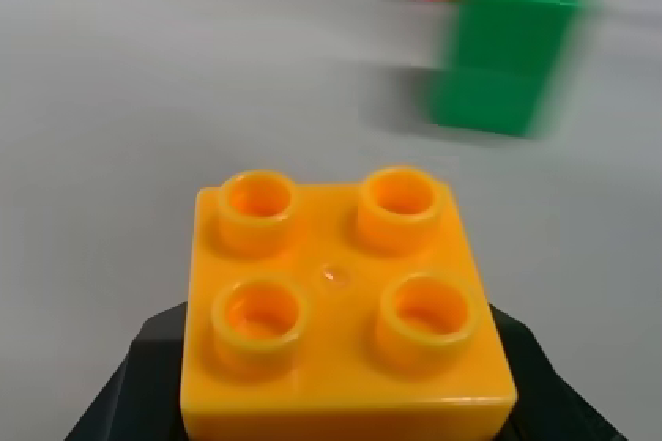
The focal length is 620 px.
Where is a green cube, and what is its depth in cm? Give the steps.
Pixel: (508, 37)
Edge pixels: (454, 23), (567, 45)
Size in the image = √((567 - 454)² + (45 - 23)²) = 115 px
Real size ≈ 2.8 cm
Depth = focal length · real size / size in the image = 620 · 2.8 / 115 = 15.1 cm
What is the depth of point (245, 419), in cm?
6.2
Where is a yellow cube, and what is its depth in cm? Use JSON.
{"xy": [344, 347], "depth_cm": 6.6}
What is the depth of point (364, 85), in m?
0.185
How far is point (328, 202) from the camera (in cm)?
8.0
